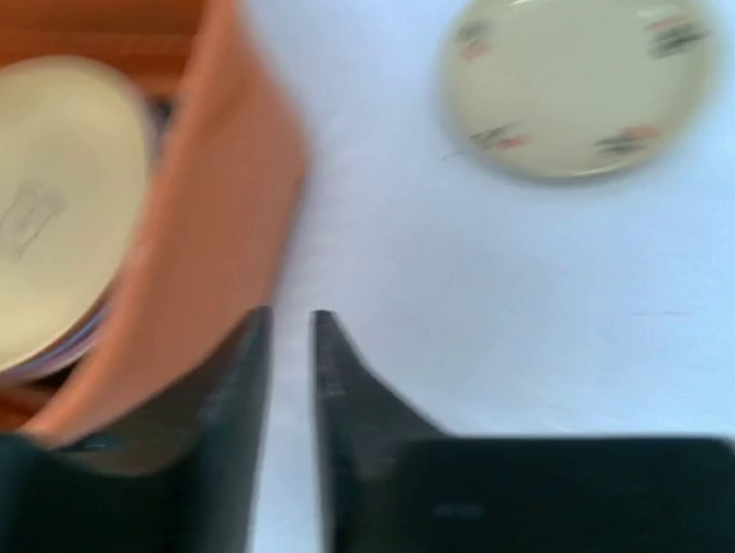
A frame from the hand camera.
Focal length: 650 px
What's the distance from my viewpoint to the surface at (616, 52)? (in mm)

Around 392 millimetres

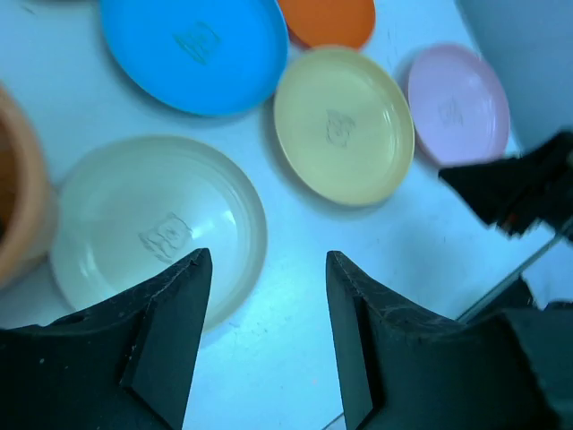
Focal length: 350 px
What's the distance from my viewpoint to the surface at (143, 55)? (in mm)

Around 366 millimetres

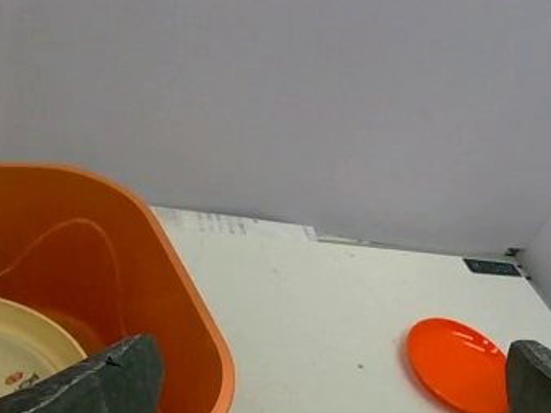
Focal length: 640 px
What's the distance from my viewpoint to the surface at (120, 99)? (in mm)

Around 726 millimetres

